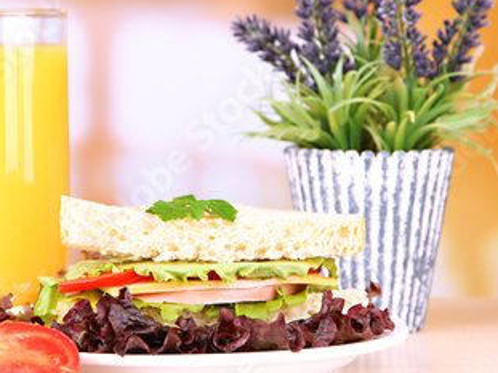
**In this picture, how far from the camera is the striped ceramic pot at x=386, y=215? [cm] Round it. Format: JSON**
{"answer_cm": 80}

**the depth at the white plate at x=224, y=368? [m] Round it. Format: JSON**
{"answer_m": 0.67}

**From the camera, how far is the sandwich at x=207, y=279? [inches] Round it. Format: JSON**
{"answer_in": 27}

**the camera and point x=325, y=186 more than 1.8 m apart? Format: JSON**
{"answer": false}

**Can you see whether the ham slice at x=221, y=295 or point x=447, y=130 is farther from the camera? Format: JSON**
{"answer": "point x=447, y=130"}

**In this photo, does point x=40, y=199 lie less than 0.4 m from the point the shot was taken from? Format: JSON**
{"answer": false}

